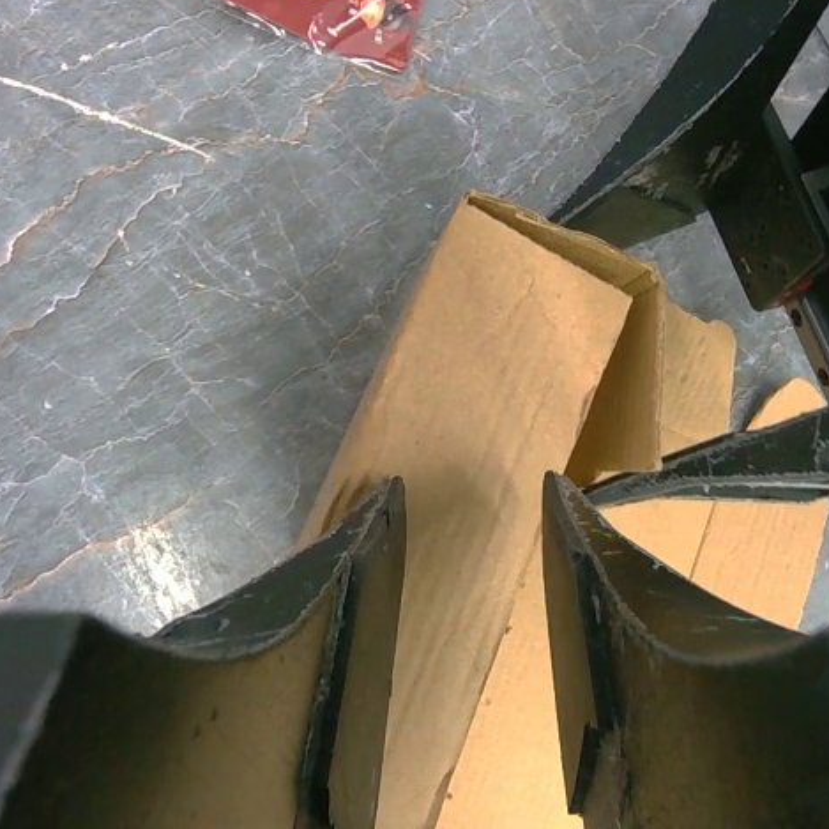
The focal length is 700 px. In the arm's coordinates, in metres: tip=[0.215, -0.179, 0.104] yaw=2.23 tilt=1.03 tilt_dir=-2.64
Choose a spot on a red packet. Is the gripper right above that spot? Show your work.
Red packet: at (357, 20)
Going straight down, the gripper lands at: (462, 497)
Gap right in the picture ≈ -0.020 m
Gap up in the picture ≈ 0.174 m
Picture right, in the arm's axes = (cos(yaw), sin(yaw)) = (cos(2.23), sin(2.23)) = (-0.612, 0.790)
Picture up, in the arm's axes = (-sin(yaw), cos(yaw)) = (-0.790, -0.612)
Move = gap right · picture right + gap up · picture up = -0.020 · (-0.612, 0.790) + 0.174 · (-0.790, -0.612) = (-0.125, -0.122) m
New position = tip + move = (0.215, -0.179) + (-0.125, -0.122) = (0.090, -0.301) m
Distance to move = √((-0.125)² + (-0.122)²) = 0.175 m
Lined up (within 0.02 m)? 0.175 ≥ 0.02, so no
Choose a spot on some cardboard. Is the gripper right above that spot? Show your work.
Cardboard: at (750, 554)
Going straight down, the gripper lands at: (462, 497)
Gap right in the picture ≈ 0.135 m
Gap up in the picture ≈ -0.021 m
Picture right, in the arm's axes = (cos(yaw), sin(yaw)) = (cos(2.23), sin(2.23)) = (-0.612, 0.790)
Picture up, in the arm's axes = (-sin(yaw), cos(yaw)) = (-0.790, -0.612)
Move = gap right · picture right + gap up · picture up = 0.135 · (-0.612, 0.790) + (-0.021) · (-0.790, -0.612) = (-0.066, 0.120) m
New position = tip + move = (0.215, -0.179) + (-0.066, 0.120) = (0.149, -0.059) m
Distance to move = √((-0.066)² + 0.120²) = 0.137 m
Lined up (within 0.02 m)? 0.137 ≥ 0.02, so no
